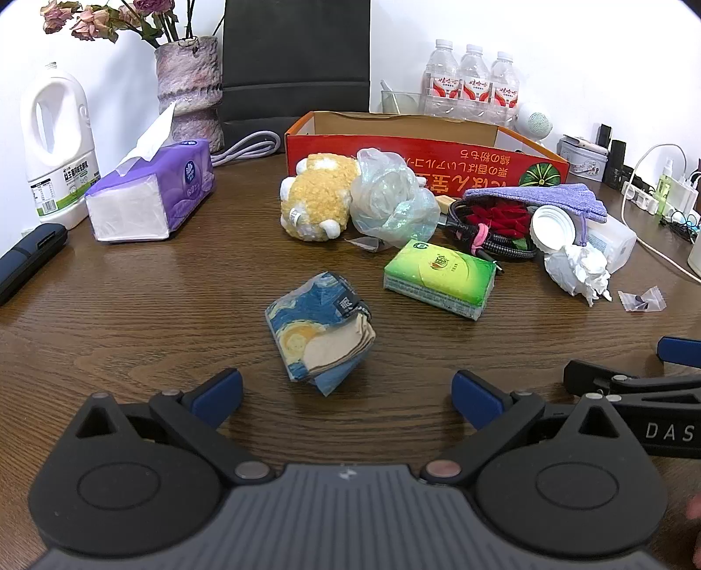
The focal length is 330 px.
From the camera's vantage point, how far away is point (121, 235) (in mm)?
267

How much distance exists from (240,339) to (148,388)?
62 mm

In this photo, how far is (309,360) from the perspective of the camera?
144mm

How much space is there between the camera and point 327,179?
24.6cm

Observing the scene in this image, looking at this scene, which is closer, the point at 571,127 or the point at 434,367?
the point at 434,367

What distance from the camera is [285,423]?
0.461 ft

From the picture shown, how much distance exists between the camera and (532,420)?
7.6 centimetres

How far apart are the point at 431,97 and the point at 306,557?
65.0 centimetres

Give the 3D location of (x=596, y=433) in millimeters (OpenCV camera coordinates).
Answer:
(72, 40, 69)

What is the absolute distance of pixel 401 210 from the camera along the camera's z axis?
22.1 centimetres

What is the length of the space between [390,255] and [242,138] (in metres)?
0.412

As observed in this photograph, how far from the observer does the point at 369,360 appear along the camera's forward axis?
0.172 meters

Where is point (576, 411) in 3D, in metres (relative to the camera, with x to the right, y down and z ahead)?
(0.065, 0.033, 0.073)

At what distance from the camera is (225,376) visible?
0.125 meters

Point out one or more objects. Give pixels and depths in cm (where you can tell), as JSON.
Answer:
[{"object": "purple tissue box", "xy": [154, 197], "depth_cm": 24.6}, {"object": "blue painted-pattern tissue pack", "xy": [321, 331], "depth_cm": 15.8}, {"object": "crumpled clear plastic bag", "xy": [390, 197]}, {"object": "green tissue pack", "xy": [440, 279], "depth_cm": 19.4}, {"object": "yellow plush toy", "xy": [316, 200], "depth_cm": 23.5}]

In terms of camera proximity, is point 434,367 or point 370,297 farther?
point 370,297

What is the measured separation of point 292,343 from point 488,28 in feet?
2.295
